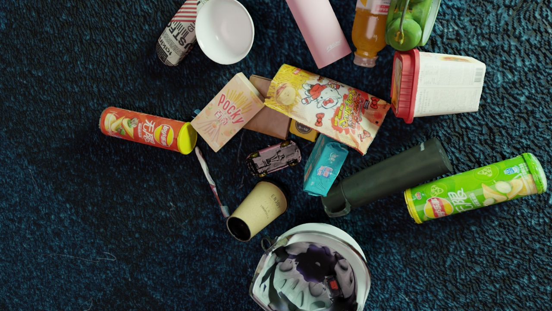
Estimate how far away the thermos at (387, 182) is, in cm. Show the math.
Opposite edges: (323, 208), (445, 152)
Actual size across the line of sight ≈ 25.3 cm
Size in the image = √((445 - 323)² + (208 - 152)²) = 134 px
Focal length ≈ 400 px
Distance = focal length · actual size / size in the image = 400 · 25.3 / 134 = 75.5 cm
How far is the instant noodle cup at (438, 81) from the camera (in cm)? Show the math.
Opposite edges: (390, 85), (483, 85)
Actual size across the line of sight ≈ 15.0 cm
Size in the image = 483 - 390 = 93 px
Distance = focal length · actual size / size in the image = 400 · 15.0 / 93 = 64.5 cm
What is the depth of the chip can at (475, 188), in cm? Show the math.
Opposite edges: (406, 203), (543, 169)
Actual size across the line of sight ≈ 25.0 cm
Size in the image = √((543 - 406)² + (203 - 169)²) = 141 px
Distance = focal length · actual size / size in the image = 400 · 25.0 / 141 = 70.9 cm
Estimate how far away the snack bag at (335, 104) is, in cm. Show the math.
Opposite edges: (274, 77), (378, 129)
Actual size across the line of sight ≈ 21.1 cm
Size in the image = √((378 - 274)² + (129 - 77)²) = 116 px
Distance = focal length · actual size / size in the image = 400 · 21.1 / 116 = 72.8 cm
